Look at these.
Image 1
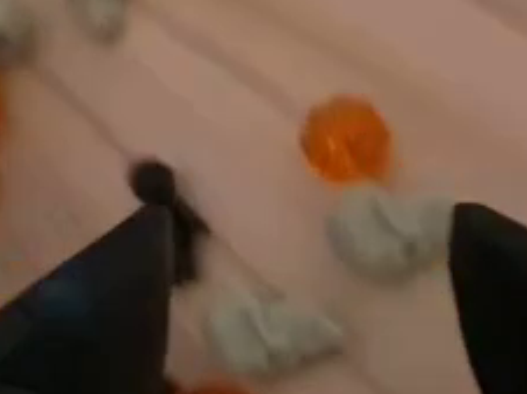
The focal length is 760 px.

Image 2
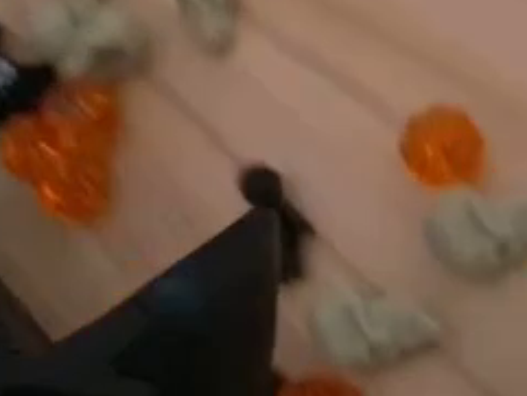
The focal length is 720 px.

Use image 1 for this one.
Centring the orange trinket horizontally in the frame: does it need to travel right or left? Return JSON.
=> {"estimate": "left"}
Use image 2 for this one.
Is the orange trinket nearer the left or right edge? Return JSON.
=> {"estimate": "right"}
